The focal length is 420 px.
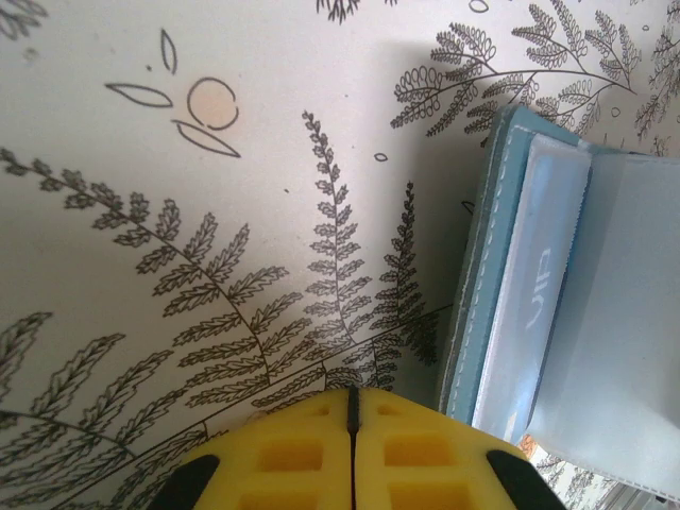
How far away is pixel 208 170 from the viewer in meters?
0.062

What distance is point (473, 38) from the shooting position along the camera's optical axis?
0.287ft

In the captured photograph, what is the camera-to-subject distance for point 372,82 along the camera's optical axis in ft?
0.247

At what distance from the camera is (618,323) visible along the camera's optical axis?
98mm

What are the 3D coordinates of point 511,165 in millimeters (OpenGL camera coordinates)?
(29, 16, -72)

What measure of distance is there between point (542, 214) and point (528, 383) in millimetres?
45

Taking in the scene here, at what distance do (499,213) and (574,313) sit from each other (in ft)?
0.162

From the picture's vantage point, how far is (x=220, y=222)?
0.065 m

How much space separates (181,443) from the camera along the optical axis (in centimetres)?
7.1

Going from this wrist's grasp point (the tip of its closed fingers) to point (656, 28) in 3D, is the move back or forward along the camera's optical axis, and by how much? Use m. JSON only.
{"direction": "forward", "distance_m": 0.043}

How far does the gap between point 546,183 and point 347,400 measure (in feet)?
0.192

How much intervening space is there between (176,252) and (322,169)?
2.8 cm

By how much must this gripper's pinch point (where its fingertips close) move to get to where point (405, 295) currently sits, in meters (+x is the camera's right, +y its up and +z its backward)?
(0.012, 0.025, -0.002)

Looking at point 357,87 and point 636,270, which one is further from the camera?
point 636,270

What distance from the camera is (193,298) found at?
0.215 ft

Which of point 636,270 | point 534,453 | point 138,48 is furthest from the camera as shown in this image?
point 534,453

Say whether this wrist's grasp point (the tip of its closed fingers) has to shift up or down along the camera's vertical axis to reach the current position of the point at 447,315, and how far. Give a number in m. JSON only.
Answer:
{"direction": "up", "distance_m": 0.019}

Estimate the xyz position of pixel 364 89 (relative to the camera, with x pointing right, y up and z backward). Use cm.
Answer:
(0.4, 3.0, -7.5)

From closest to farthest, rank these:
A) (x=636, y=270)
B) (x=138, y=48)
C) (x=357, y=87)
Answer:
(x=138, y=48), (x=357, y=87), (x=636, y=270)

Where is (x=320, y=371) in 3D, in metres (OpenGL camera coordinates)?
(-0.005, -0.024, -0.086)

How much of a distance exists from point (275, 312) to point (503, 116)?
0.053 metres

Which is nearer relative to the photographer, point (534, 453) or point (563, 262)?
point (563, 262)

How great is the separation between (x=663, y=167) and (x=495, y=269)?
0.055 m

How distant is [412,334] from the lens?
10.1cm

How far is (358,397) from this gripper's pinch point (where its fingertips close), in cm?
1.3

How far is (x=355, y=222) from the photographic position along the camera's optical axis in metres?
0.081

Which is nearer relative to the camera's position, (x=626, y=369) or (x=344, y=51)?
(x=344, y=51)
